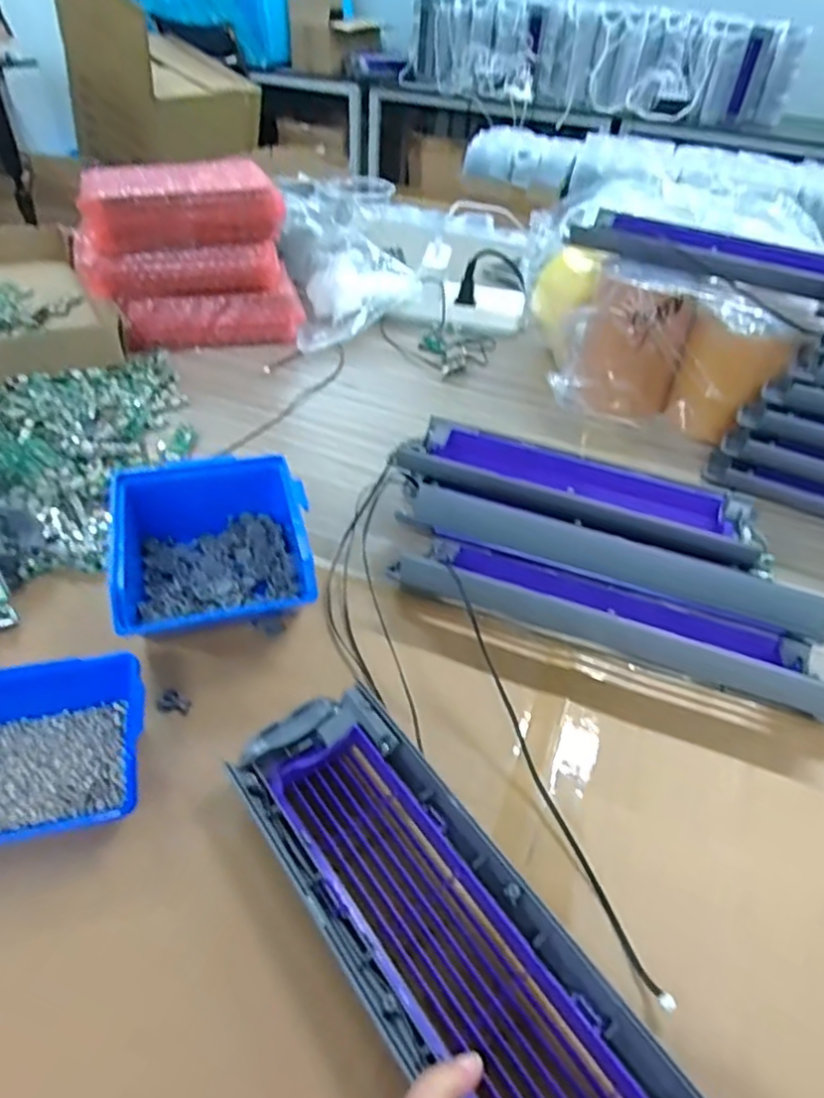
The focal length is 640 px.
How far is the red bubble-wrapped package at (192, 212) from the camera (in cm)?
69.5
